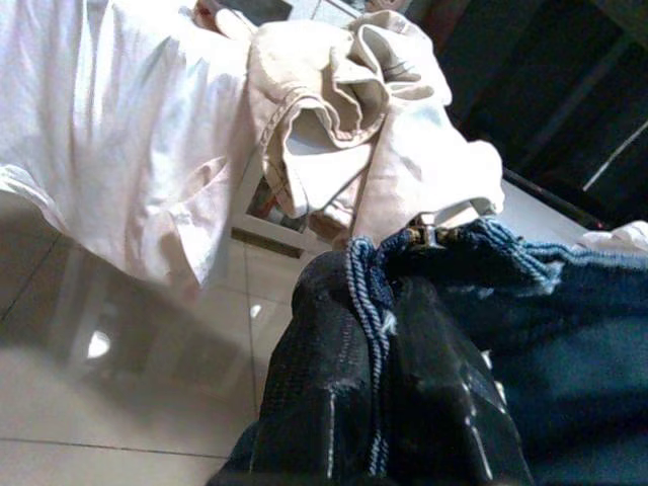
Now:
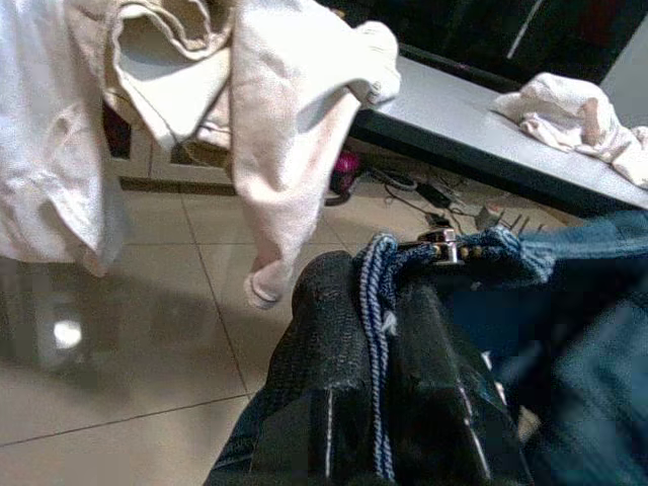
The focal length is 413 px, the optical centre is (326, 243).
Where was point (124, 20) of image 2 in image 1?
[301, 109]
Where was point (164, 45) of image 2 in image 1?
[318, 131]
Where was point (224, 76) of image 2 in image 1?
[361, 166]
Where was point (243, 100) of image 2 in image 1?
[376, 191]
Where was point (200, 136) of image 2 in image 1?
[326, 211]
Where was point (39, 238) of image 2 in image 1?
[152, 259]
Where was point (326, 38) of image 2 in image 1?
[458, 157]
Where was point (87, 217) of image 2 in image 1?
[204, 254]
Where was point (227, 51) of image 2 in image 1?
[368, 146]
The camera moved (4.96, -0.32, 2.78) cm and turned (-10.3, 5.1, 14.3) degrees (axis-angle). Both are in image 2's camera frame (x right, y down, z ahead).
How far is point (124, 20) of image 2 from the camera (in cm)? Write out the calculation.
Match in image 1: (301, 109)
Lens distortion: small
With the camera's turn undone = (301, 109) rotated by (10.3, -5.1, -14.3) degrees = (215, 36)
Shift in x = 215 − 124 = 91 px
Pixels from centre = 215 − 326 = -111 px
Depth = (focal length × move right − pixels from centre × move ahead) ÷ shift = (413 × 4.96 − (-111) × 2.78) ÷ 91 = (2048.48 − (-308.58)) ÷ 91 = 2357.06 ÷ 91 = 25.9 cm
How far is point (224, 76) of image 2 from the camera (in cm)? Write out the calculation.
Match in image 1: (361, 166)
Lens distortion: small
With the camera's turn undone = (361, 166) rotated by (10.3, -5.1, -14.3) degrees = (295, 84)
Shift in x = 295 − 224 = 71 px
Pixels from centre = 295 − 326 = -31 px
Depth = (focal length × move right − pixels from centre × move ahead) ÷ shift = (413 × 4.96 − (-31) × 2.78) ÷ 71 = (2048.48 − (-86.18)) ÷ 71 = 2134.66 ÷ 71 = 30.1 cm
